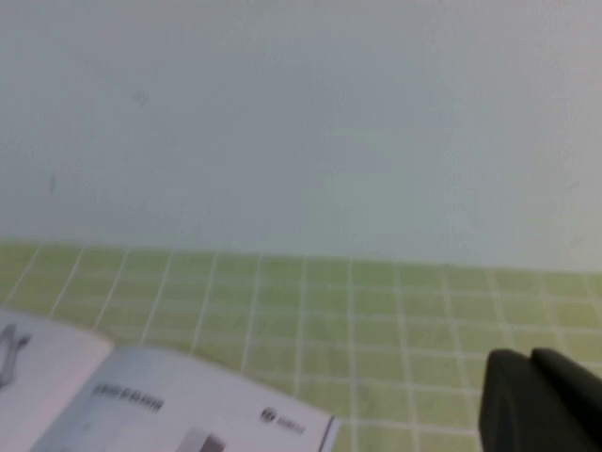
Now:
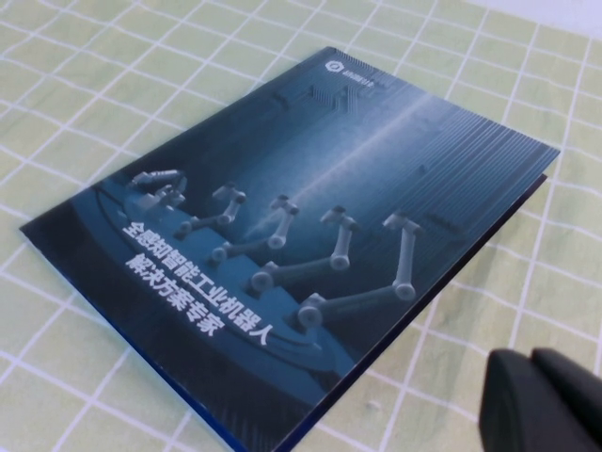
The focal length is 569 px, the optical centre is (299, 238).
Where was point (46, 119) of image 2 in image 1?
out of view
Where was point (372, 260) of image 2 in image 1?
out of view
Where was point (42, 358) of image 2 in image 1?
out of view
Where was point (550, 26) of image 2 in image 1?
[312, 259]
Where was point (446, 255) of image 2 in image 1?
out of view
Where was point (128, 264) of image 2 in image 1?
out of view
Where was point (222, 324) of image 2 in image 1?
out of view
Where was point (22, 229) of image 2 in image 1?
out of view
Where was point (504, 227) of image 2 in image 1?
out of view
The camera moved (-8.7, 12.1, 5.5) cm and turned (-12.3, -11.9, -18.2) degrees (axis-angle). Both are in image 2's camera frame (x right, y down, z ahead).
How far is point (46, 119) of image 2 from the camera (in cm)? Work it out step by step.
In image 1: out of view, so can't triangulate
Depth by eye ~ 42.4 cm
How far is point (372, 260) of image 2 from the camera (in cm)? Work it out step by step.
In image 1: out of view, so can't triangulate
Depth by eye ~ 35.9 cm
